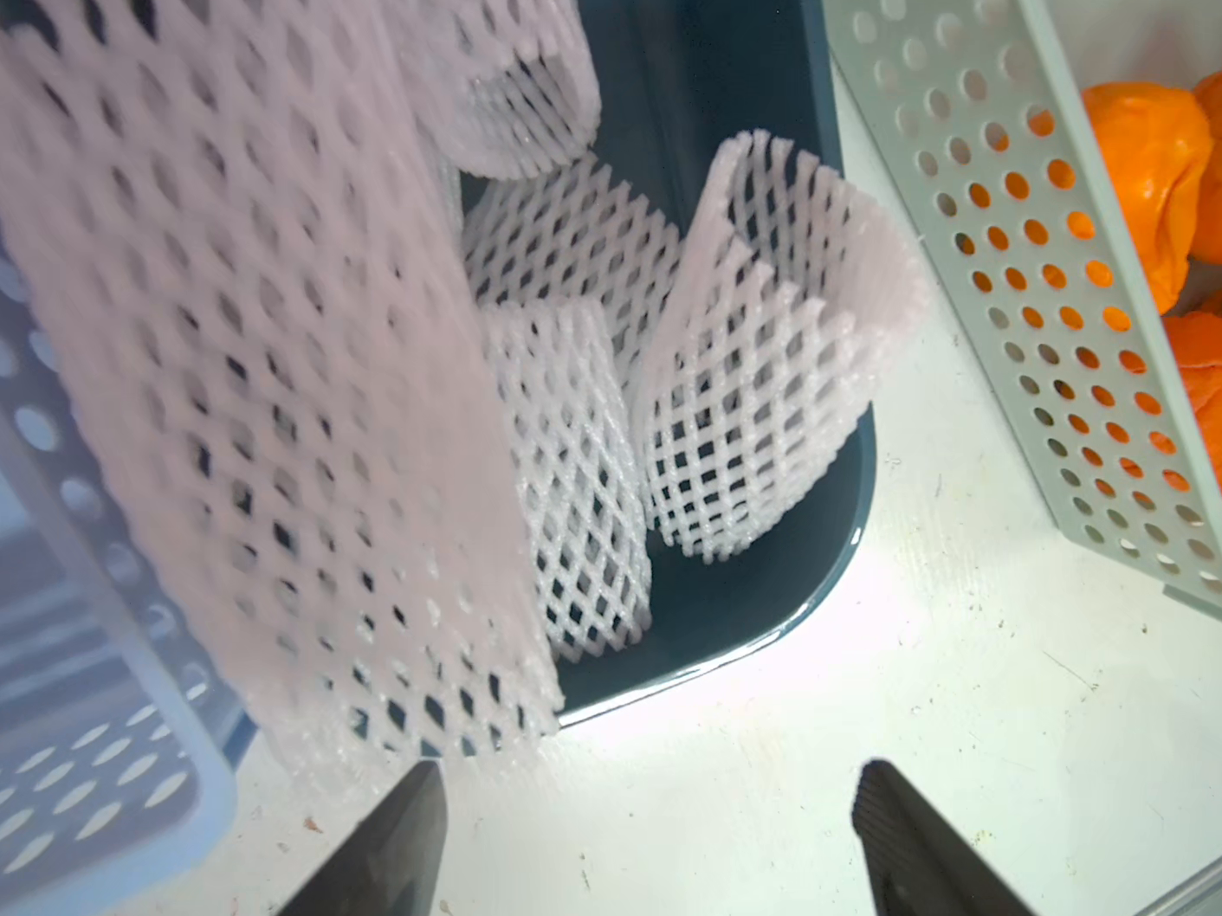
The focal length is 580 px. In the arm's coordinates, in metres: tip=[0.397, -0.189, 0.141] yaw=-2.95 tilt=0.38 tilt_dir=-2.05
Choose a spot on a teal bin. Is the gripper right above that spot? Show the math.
Teal bin: at (724, 67)
Spot straight below the gripper: (590, 613)
Gap right in the image ≈ 0.047 m
Gap up in the image ≈ 0.146 m
Image right, in the arm's axes = (cos(yaw), sin(yaw)) = (cos(-2.95), sin(-2.95)) = (-0.982, -0.190)
Image up, in the arm's axes = (-sin(yaw), cos(yaw)) = (0.190, -0.982)
Move = gap right · image right + gap up · image up = 0.047 · (-0.982, -0.190) + 0.146 · (0.190, -0.982) = (-0.018, -0.152) m
Goal = tip + move = (0.397, -0.189) + (-0.018, -0.152) = (0.379, -0.341) m
Distance to move = √((-0.018)² + (-0.152)²) = 0.153 m
Lined up (within 0.02 m)? 0.153 ≥ 0.02, so no
